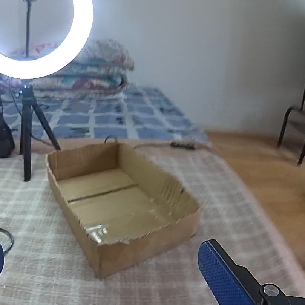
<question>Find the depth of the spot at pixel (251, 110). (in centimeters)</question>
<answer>188.7 cm</answer>
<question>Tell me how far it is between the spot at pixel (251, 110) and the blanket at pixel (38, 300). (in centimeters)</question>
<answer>203.5 cm</answer>
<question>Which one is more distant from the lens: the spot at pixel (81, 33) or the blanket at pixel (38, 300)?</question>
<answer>The spot at pixel (81, 33)</answer>
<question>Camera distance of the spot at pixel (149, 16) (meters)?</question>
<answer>1.453 m</answer>
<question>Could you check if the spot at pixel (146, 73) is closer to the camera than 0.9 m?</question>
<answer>No</answer>
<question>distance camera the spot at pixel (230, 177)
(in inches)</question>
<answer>20.5 in</answer>
